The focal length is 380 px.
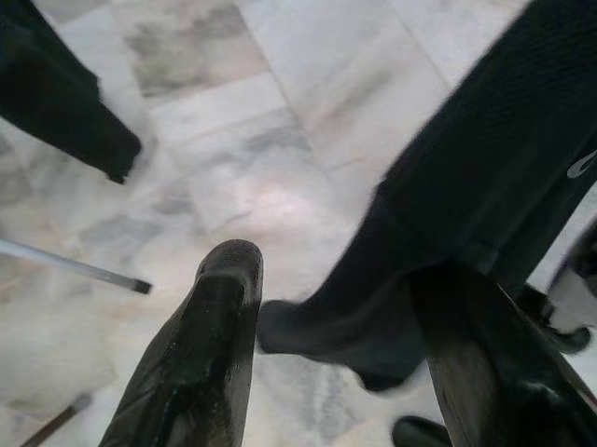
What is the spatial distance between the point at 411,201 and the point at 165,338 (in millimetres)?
52

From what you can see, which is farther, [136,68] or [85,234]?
[136,68]

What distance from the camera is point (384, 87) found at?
844 mm

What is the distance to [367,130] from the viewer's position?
81.7 centimetres

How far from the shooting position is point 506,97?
0.217 ft

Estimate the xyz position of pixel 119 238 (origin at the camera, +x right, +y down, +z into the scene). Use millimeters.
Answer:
(-403, 36, 843)

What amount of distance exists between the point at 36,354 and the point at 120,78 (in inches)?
26.82

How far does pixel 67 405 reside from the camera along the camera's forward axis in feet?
2.54

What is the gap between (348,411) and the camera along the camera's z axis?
66.1 centimetres

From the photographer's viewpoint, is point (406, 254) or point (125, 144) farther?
point (125, 144)

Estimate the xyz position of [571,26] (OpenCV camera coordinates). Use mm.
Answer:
(43, -32, 61)

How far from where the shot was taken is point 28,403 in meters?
0.79

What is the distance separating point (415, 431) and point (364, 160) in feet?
1.67

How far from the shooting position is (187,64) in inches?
37.16

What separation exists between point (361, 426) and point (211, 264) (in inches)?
26.67

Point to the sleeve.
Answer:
[364, 318]

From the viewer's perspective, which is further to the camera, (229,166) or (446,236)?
(229,166)

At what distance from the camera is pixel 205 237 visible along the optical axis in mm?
805
